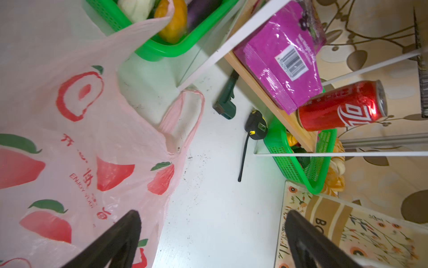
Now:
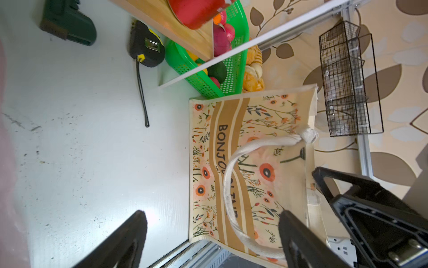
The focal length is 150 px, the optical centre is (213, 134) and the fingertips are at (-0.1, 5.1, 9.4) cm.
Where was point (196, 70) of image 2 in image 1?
[290, 155]
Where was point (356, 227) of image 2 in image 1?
out of view
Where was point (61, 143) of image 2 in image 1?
[195, 171]
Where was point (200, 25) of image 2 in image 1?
[313, 130]
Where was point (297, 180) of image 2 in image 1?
out of view
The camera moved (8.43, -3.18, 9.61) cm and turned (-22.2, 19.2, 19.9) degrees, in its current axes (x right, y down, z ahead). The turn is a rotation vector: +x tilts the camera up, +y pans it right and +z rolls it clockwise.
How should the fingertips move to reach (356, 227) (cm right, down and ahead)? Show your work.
Match in image 1: out of view, so can't triangulate
Depth: about 15.4 cm
Right of the camera: about 14.8 cm
Down from the camera: about 9.0 cm
Offset = (right, down, depth) - fingertips = (14.8, 9.0, 15.4) - (-0.1, 5.1, 9.4) = (14.9, 3.9, 6.0) cm
Between the fingers? no
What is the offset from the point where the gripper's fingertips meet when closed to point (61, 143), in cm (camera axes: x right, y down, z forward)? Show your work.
Match in image 1: (195, 171)
Lens distortion: small
With the camera's turn undone = (195, 171) rotated by (22.2, -19.2, -19.9) degrees = (146, 127)
Shift in x = 146 - 61 = 85 px
Pixels from centre = 146 - 213 = -67 px
Depth = (focal length * move right - pixels from centre * move ahead) / shift = (150 * 8.43 - (-67) * 9.61) / 85 = (1264.5 - (-643.87)) / 85 = 1908.37 / 85 = 22.5 cm
Right of the camera: about -23.0 cm
Down from the camera: about 1.3 cm
Offset = (right, down, depth) - fingertips = (-23.0, 1.3, 22.5) - (-0.1, 5.1, 9.4) = (-22.9, -3.8, 13.1) cm
Between the fingers? no
